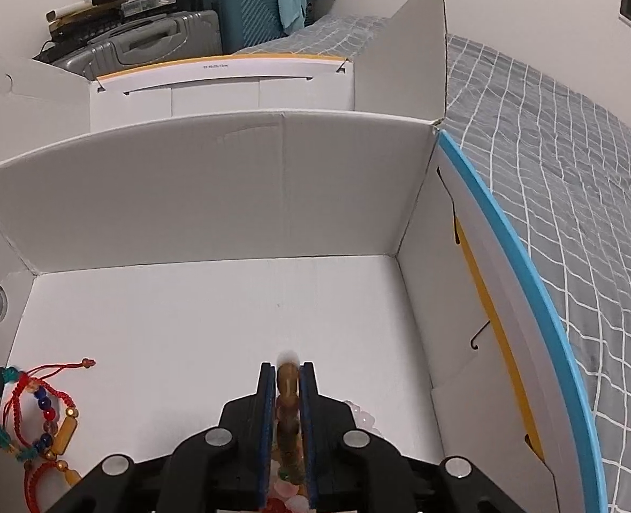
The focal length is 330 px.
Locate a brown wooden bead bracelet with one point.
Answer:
(288, 416)

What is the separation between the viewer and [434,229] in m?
0.196

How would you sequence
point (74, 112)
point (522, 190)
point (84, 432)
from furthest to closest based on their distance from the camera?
point (522, 190) → point (74, 112) → point (84, 432)

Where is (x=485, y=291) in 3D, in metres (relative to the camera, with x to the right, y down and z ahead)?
(0.081, 0.014, 0.142)

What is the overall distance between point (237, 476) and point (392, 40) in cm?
31.8

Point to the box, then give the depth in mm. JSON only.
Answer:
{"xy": [200, 202], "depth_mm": 205}

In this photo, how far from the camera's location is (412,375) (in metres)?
0.200

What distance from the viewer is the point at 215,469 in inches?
2.37

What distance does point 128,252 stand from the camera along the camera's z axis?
0.226m

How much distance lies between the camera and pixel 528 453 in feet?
0.318

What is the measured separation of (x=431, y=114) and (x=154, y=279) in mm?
229

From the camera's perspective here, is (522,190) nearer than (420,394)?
No

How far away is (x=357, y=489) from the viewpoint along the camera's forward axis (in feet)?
0.190

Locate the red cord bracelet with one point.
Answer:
[68,400]

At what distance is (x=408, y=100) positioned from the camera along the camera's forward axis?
0.224m

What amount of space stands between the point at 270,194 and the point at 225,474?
0.173 metres

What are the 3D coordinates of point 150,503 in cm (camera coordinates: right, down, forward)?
(-3.6, 5.5, 5.2)

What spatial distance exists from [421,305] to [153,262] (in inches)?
8.01

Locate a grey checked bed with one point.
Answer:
[601,212]

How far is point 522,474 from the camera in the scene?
97 mm

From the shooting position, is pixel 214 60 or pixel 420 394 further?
pixel 214 60
